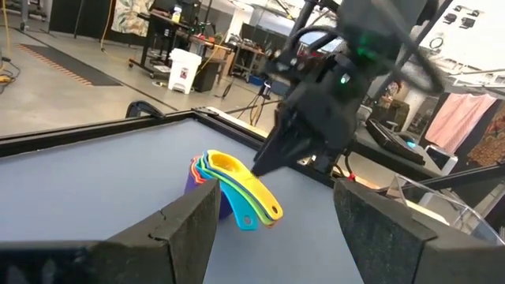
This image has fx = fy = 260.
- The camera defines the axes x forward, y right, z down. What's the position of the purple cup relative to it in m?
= (0.349, -0.088, 0.050)
